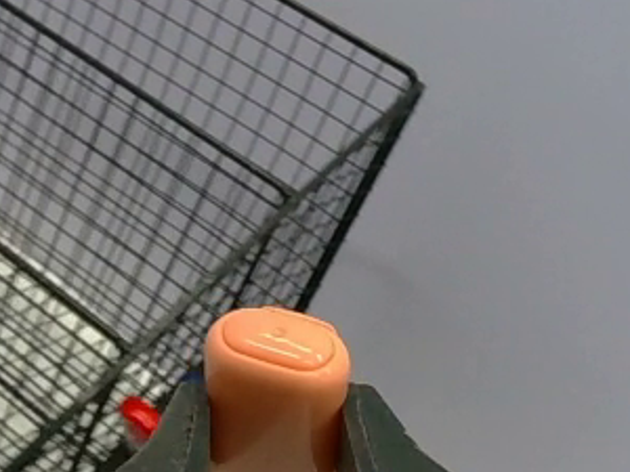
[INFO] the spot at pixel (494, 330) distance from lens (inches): 15.5
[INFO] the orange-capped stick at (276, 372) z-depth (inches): 4.9
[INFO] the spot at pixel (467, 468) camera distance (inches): 16.1
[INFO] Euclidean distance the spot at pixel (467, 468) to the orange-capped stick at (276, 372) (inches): 12.3
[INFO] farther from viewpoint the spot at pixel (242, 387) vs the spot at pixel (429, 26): spot at pixel (429, 26)
